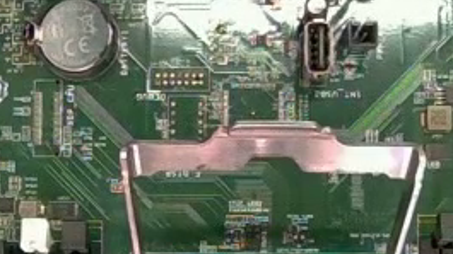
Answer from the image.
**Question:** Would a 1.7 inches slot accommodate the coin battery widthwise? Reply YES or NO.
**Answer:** YES

